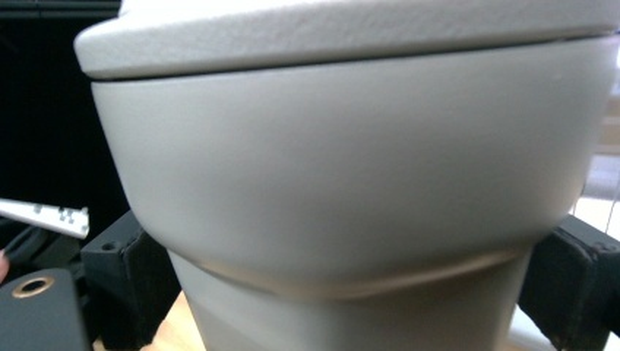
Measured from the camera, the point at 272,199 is 0.04 m away.
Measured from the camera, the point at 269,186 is 0.04 m away.
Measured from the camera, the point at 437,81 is 0.04 m away.
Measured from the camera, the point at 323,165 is 0.04 m away.
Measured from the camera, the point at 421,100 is 0.04 m away.
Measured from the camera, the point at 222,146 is 0.04 m away.
